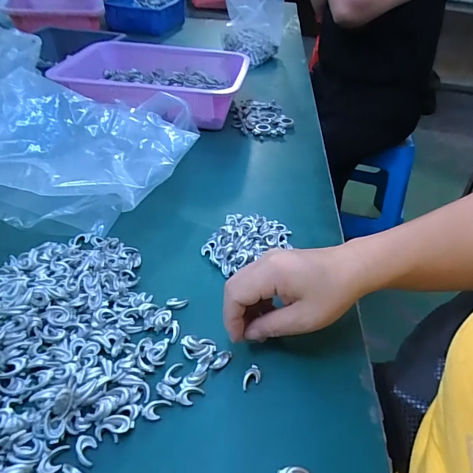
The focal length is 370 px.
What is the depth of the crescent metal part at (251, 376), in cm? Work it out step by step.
Edge pixels: (260, 369), (242, 388)
Real size ≈ 2.1 cm
Apparent size = √((260 - 242)² + (388 - 369)²) = 26 px
Distance from the camera = focal length · real size / apparent size = 370 · 2.1 / 26 = 29.9 cm
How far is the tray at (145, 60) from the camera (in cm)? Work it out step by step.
Edge pixels: (48, 70), (227, 117)
Real size ≈ 33.7 cm
Apparent size = √((227 - 48)² + (117 - 70)²) = 185 px
Distance from the camera = focal length · real size / apparent size = 370 · 33.7 / 185 = 67.4 cm
